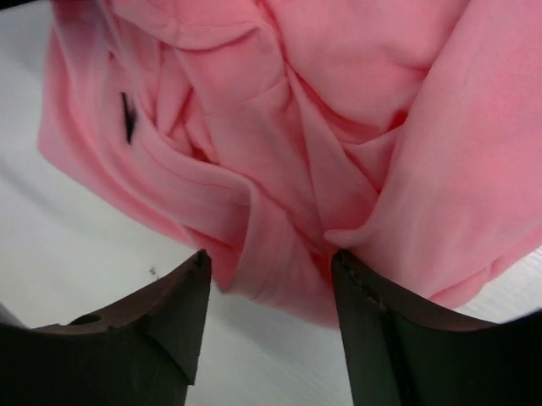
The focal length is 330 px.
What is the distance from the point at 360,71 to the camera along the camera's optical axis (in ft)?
0.43

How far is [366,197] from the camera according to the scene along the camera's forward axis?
5.46 inches

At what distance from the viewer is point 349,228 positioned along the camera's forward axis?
143 millimetres

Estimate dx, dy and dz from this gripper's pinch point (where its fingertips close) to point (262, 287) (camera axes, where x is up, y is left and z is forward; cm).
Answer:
(-1.5, 0.4, 0.5)

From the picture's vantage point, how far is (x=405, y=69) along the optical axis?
129 millimetres

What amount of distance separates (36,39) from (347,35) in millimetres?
206

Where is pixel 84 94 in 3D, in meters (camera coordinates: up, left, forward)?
(0.060, 0.102, 0.177)

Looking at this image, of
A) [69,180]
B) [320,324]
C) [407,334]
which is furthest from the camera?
[69,180]

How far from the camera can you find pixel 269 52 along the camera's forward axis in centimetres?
13.9

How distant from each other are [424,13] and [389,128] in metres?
0.04

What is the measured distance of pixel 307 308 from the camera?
0.16 meters

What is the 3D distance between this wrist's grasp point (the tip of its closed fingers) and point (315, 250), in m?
0.02

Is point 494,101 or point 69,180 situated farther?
point 69,180

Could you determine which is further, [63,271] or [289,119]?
[63,271]

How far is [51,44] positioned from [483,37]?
0.689 feet

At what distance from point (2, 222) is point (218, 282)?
0.20 meters

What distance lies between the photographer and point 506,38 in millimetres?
116

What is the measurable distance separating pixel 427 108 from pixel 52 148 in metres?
0.20

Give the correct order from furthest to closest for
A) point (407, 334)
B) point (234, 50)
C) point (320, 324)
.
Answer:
point (320, 324) → point (234, 50) → point (407, 334)

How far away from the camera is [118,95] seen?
16.4 cm

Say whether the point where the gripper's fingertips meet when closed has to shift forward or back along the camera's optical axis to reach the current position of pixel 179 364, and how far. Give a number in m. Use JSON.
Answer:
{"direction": "back", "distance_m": 0.052}

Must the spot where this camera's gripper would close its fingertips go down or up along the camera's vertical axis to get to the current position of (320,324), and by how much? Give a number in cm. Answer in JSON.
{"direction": "down", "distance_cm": 3.7}

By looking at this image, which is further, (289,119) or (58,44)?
(58,44)

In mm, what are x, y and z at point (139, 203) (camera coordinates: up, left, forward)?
(1, 71, 174)

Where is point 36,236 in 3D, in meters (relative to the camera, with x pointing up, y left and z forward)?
(-0.023, 0.175, 0.242)

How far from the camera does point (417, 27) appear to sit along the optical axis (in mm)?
124

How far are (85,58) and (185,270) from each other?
0.13m
